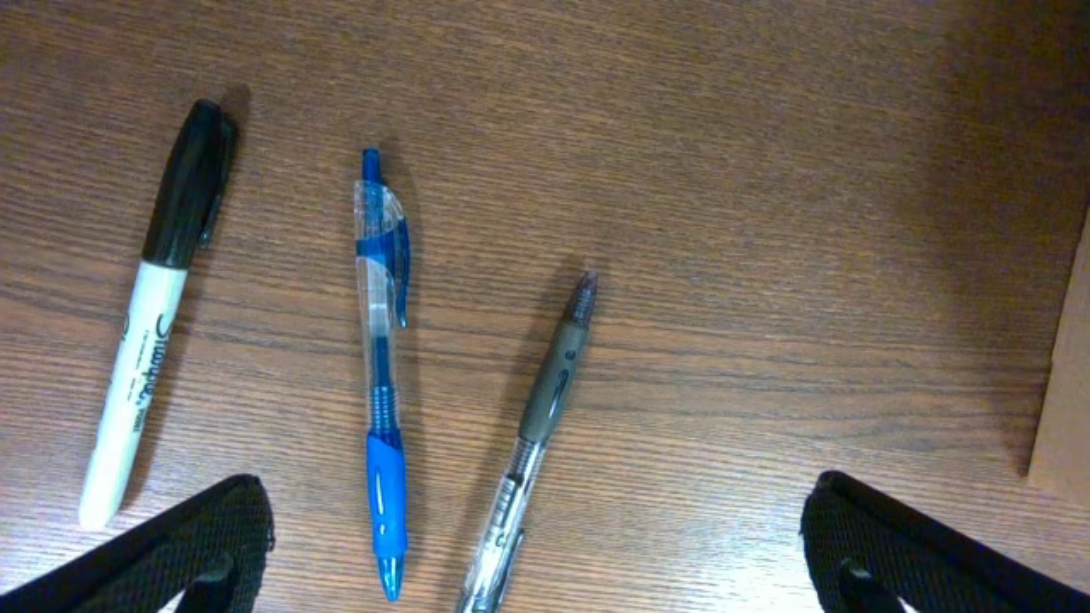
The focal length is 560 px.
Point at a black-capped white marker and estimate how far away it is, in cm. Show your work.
Pixel: (159, 307)
Edge pixels: (90, 530), (217, 104)
Size in pixels = √((217 - 90)² + (530 - 104)²) = 445 px
True size ≈ 13.6 cm
Distance from the camera = focal length × true size / size in pixels = 560 × 13.6 / 445 = 17.1 cm
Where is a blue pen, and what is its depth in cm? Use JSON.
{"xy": [384, 428], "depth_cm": 17.2}
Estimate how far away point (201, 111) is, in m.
0.160
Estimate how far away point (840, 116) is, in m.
0.187
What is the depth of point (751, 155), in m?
0.186
